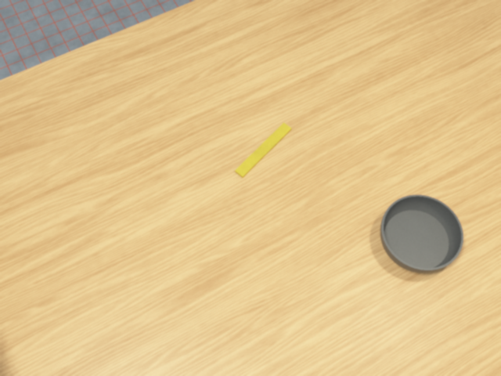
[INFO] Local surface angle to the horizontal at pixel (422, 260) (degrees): 0 deg
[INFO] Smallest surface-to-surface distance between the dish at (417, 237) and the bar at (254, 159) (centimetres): 17.3 centimetres
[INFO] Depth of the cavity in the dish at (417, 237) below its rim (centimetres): 2.7 centimetres
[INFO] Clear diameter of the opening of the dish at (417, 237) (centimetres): 9.3 centimetres
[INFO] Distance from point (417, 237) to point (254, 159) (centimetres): 23.2 centimetres
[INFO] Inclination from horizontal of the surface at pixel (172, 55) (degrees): 0 deg
